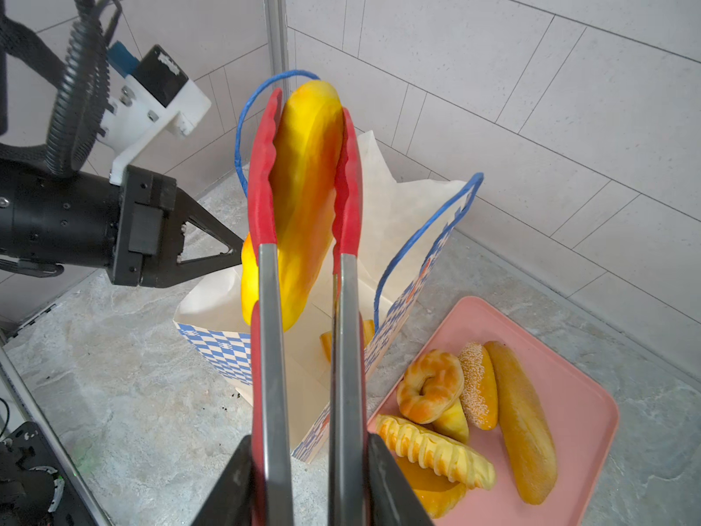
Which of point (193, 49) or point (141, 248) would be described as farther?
point (193, 49)

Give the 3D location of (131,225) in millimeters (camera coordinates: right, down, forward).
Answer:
(-131, -21, 161)

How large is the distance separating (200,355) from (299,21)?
24.72 inches

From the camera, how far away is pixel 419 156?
2.076ft

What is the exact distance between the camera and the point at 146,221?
166mm

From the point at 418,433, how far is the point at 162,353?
0.405m

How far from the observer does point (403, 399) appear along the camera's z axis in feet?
1.388

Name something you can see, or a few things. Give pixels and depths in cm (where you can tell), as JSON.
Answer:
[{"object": "tray", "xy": [578, 410], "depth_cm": 49.2}, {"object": "twisted ring", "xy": [429, 385]}, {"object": "long brown loaf", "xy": [519, 419], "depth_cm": 42.1}, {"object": "sesame bun", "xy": [478, 385], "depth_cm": 43.1}]

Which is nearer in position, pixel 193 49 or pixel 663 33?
pixel 663 33

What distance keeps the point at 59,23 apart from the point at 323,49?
1.387 ft

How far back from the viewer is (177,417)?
401 mm

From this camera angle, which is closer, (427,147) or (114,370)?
(114,370)

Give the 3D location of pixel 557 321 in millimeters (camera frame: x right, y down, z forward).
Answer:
(357, 100, 573)

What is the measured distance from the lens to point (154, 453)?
0.372m

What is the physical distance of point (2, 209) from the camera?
13.2 cm

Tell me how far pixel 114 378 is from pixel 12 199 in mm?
400

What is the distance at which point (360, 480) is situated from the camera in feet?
0.232

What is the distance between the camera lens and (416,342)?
51.5cm
